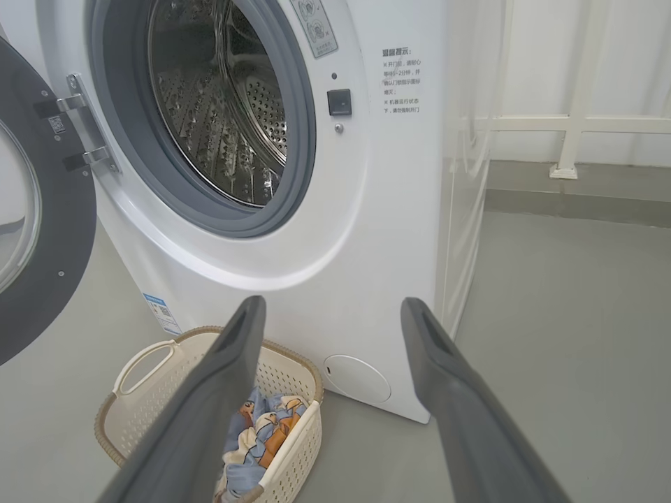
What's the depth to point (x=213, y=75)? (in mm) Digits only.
746
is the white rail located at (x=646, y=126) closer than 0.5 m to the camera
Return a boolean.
False
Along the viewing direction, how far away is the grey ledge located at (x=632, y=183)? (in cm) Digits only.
98.6
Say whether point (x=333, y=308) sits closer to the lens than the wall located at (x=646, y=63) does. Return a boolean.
True
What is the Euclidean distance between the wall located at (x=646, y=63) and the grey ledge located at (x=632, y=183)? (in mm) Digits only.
305
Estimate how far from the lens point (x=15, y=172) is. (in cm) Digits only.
43.4
